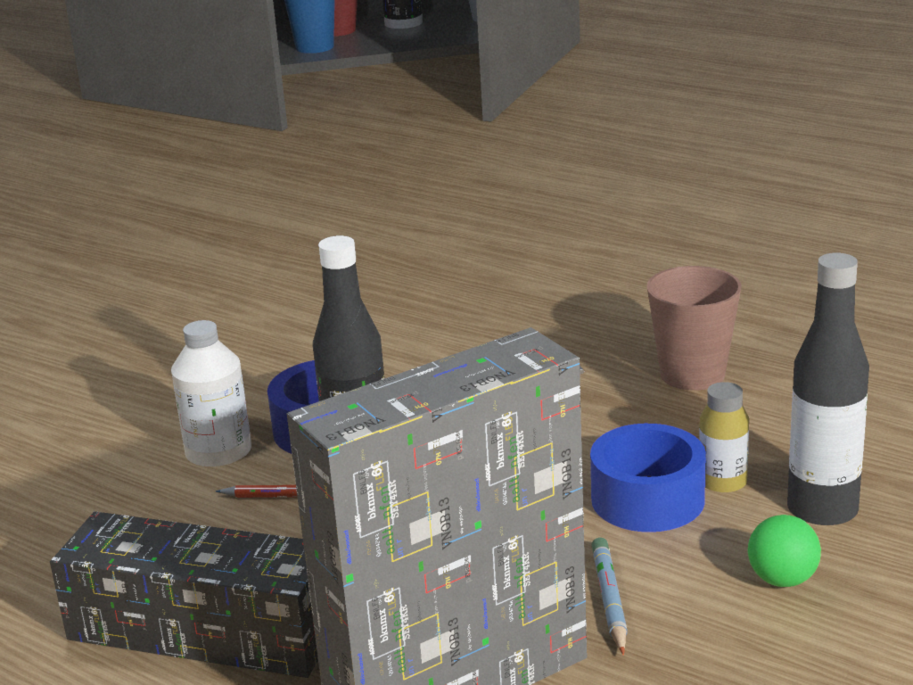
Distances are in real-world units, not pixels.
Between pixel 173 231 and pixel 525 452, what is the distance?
998mm

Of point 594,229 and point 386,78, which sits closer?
point 594,229

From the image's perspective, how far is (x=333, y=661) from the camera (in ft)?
3.513

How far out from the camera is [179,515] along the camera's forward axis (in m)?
1.371

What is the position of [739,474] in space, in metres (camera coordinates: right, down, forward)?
(0.247, 0.115, 1.347)

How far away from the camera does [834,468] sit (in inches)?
50.12

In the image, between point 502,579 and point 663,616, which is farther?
point 663,616

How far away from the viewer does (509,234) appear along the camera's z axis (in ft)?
6.139

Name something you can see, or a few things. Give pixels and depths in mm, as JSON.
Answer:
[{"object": "bottle", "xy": [725, 438], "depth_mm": 1327}]

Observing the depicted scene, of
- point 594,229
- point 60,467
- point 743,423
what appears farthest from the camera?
point 594,229

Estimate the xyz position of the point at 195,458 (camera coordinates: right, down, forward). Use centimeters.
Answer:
(-24.3, 10.9, 144.3)

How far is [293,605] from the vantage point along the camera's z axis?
3.720ft

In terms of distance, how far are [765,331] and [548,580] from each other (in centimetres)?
59.1

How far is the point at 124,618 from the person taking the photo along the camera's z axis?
1.193 meters

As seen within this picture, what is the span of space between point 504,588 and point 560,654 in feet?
0.306

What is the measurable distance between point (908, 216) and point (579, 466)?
91.8 centimetres

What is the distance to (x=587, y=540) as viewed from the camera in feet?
4.271

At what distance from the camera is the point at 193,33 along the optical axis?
2244 mm
